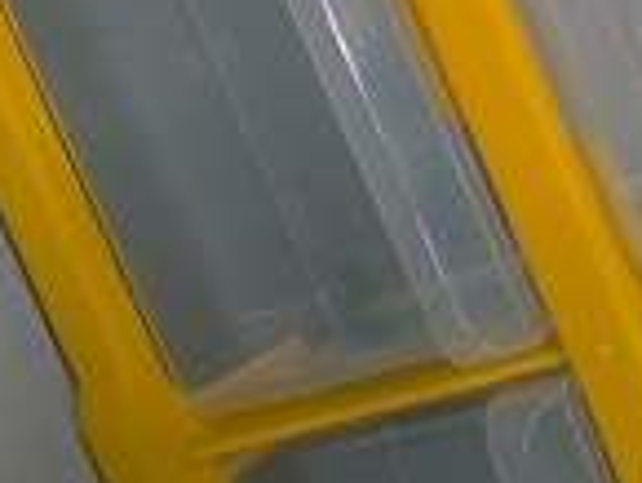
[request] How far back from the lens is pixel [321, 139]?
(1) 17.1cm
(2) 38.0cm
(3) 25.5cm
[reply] (1) 17.1cm
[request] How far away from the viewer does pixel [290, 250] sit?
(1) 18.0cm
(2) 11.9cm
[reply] (1) 18.0cm
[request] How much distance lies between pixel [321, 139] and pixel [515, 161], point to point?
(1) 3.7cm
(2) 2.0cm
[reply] (1) 3.7cm
